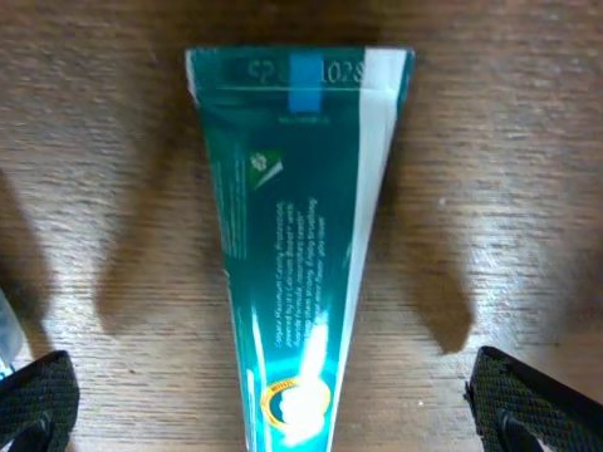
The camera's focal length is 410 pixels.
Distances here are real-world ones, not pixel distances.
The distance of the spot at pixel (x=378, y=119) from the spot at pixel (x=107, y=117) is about 5 cm.
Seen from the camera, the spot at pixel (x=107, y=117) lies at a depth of 7 cm.
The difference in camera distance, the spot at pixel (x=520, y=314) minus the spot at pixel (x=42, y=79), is 3 cm.
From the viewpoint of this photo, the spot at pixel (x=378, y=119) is 7 cm away.
